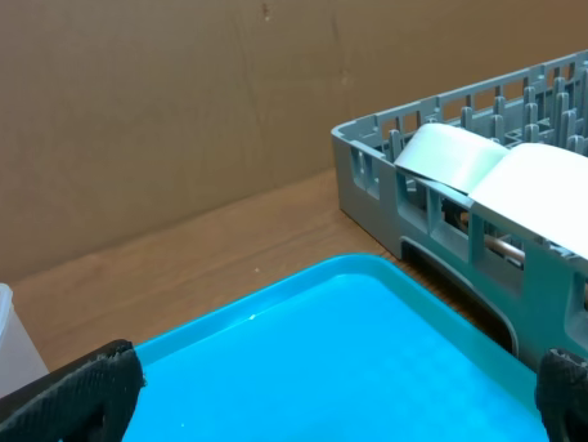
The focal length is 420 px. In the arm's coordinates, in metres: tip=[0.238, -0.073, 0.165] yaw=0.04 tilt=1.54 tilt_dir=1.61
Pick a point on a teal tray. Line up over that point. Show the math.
Teal tray: at (336, 361)
Going straight down, the gripper lands: below the image
Error right in the image ~ -0.030 m
Error up in the image ~ 0.155 m
Image right, in the arm's axes = (cos(yaw), sin(yaw)) = (cos(0.04), sin(0.04)) = (0.999, 0.040)
Image up, in the arm's axes = (-sin(yaw), cos(yaw)) = (-0.040, 0.999)
Move = error right * image right + error up * image up = -0.030 * (0.999, 0.040) + 0.155 * (-0.040, 0.999) = (-0.036, 0.154) m
Goal = tip + move = (0.238, -0.073) + (-0.036, 0.154) = (0.202, 0.081) m
Length of the move = sqrt((-0.036)**2 + 0.154**2) = 0.158 m
Lined up before the move (within 0.02 m)? 0.158 >= 0.02, so no
